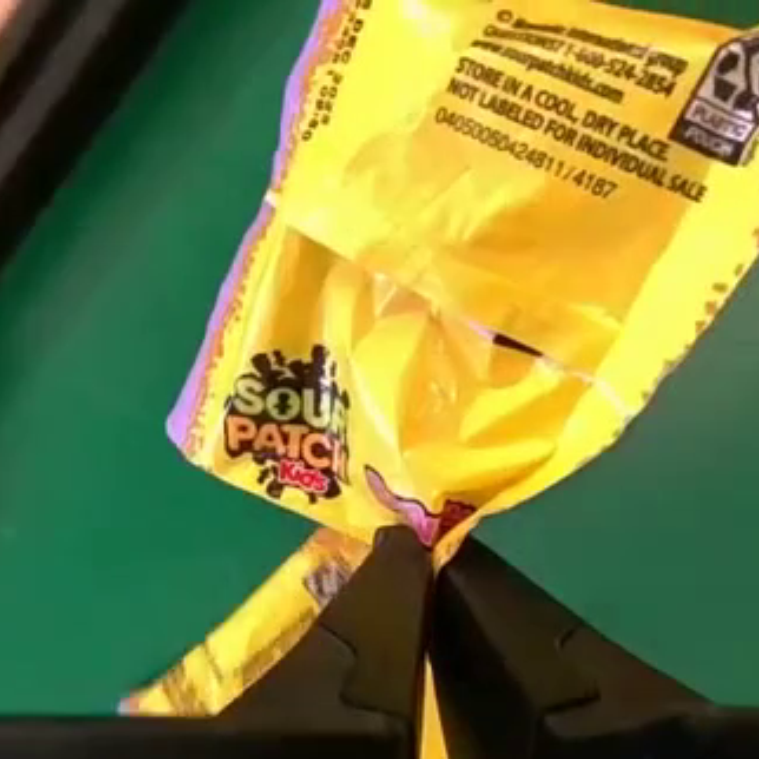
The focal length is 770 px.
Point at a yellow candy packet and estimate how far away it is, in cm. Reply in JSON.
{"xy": [552, 154], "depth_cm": 8.3}
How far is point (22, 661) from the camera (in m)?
0.17
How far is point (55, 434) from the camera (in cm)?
16.9
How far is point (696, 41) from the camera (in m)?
0.08
